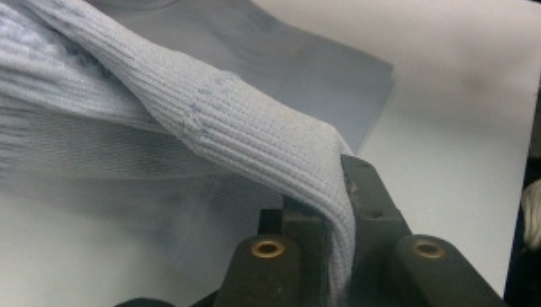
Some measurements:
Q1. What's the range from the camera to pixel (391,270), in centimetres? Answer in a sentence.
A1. Pixel (391,270) sits about 7.5 centimeters away.

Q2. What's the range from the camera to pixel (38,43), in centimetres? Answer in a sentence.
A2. Pixel (38,43) sits about 11.3 centimeters away.

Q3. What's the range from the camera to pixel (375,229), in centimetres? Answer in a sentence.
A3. Pixel (375,229) sits about 8.3 centimeters away.

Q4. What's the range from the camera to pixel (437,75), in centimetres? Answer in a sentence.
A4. Pixel (437,75) sits about 25.6 centimeters away.

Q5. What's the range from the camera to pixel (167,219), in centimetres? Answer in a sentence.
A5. Pixel (167,219) sits about 18.9 centimeters away.

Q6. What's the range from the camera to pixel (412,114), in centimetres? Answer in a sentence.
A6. Pixel (412,114) sits about 23.8 centimeters away.

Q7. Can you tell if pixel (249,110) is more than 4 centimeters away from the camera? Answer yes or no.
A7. yes

